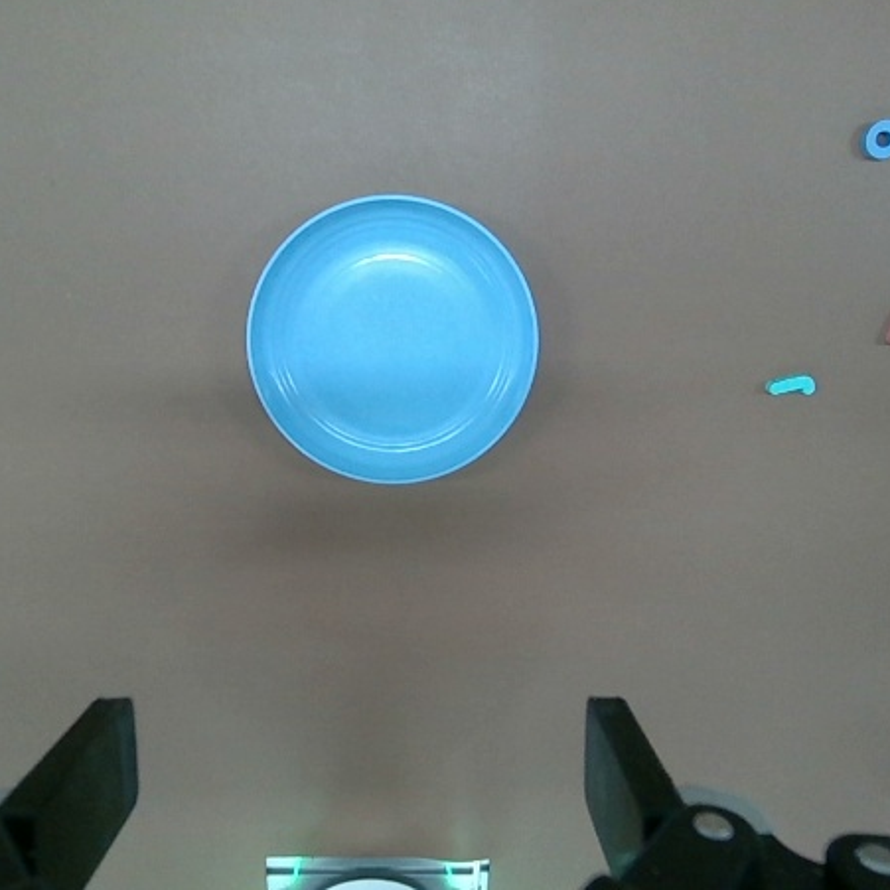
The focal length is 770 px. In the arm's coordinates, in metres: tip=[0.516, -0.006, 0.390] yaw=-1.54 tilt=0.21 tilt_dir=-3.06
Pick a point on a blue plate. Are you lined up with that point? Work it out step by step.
Blue plate: at (393, 316)
Going straight down, the gripper lands at: (388, 351)
Gap right in the image ≈ 0.004 m
Gap up in the image ≈ 0.025 m
Image right, in the arm's axes = (cos(yaw), sin(yaw)) = (cos(-1.54), sin(-1.54)) = (0.031, -1.000)
Image up, in the arm's axes = (-sin(yaw), cos(yaw)) = (1.000, 0.031)
Move = gap right × image right + gap up × image up = 0.004 × (0.031, -1.000) + 0.025 × (1.000, 0.031) = (0.025, -0.003) m
Target = tip + move = (0.516, -0.006) + (0.025, -0.003) = (0.541, -0.009) m
Length of the move = √(0.025² + (-0.003)²) = 0.025 m
Lined up (within 0.02 m)? 0.025 ≥ 0.02, so no
